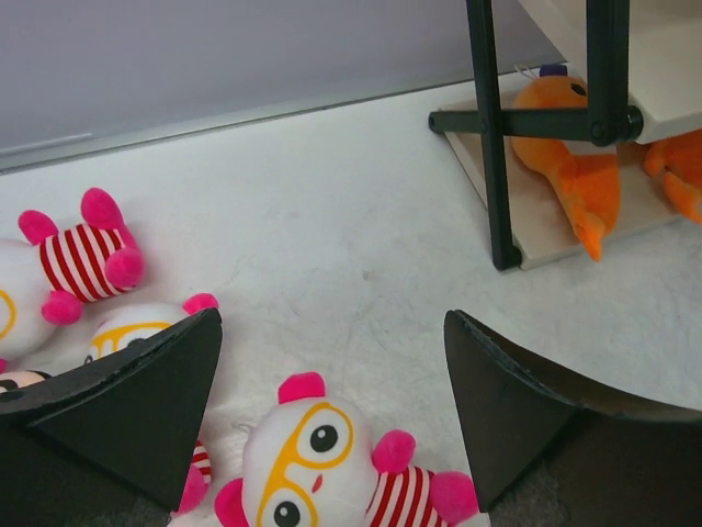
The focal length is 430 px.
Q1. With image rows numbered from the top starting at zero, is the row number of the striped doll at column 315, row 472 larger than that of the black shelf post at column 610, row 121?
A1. yes

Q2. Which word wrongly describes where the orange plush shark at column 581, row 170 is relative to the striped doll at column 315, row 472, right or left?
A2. left

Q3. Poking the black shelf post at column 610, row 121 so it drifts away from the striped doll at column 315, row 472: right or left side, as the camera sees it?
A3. left

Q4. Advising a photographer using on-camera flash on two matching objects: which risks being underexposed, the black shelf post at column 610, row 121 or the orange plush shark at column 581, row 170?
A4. the orange plush shark

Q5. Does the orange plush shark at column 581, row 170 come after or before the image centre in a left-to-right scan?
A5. after

